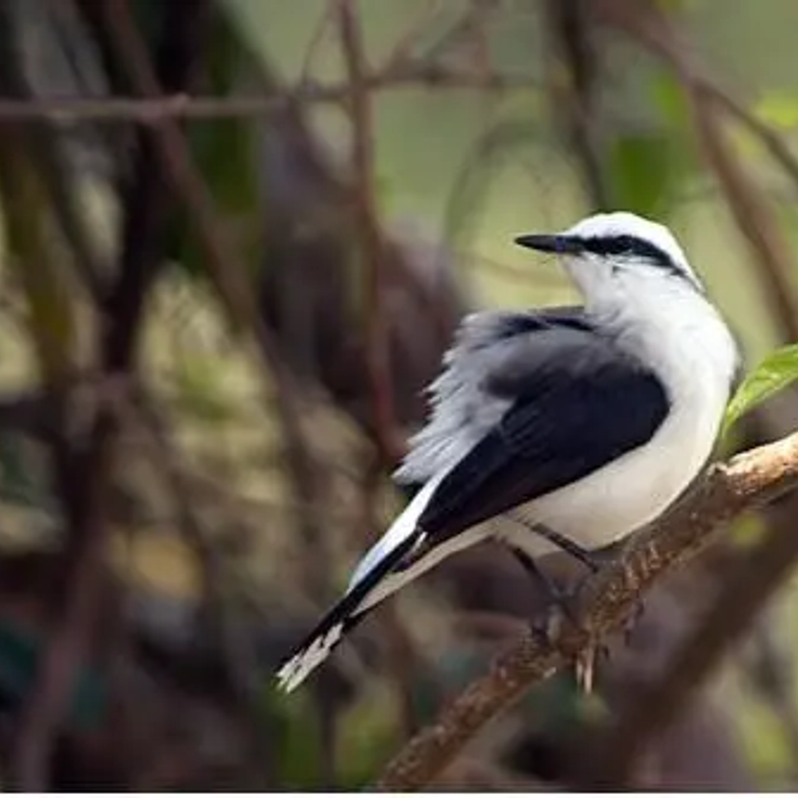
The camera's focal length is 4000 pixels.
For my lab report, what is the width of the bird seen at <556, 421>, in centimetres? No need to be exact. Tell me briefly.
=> About 6 cm across.
